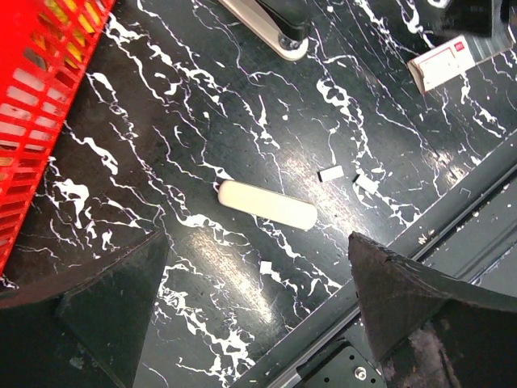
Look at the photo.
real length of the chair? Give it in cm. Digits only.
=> not in the image
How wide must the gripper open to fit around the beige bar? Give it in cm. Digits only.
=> 2.9
